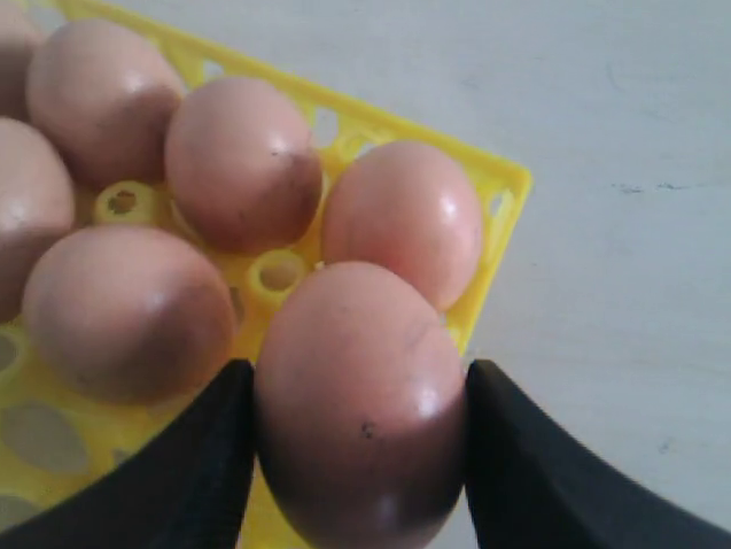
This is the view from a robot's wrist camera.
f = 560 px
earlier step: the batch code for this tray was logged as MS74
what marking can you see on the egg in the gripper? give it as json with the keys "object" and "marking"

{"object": "egg in the gripper", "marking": "small dark spot"}

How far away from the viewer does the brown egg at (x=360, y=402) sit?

8.9 cm.

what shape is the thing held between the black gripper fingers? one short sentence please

it's a rounded oval.

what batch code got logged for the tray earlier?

MS74

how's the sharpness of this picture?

a bit soft and blurry

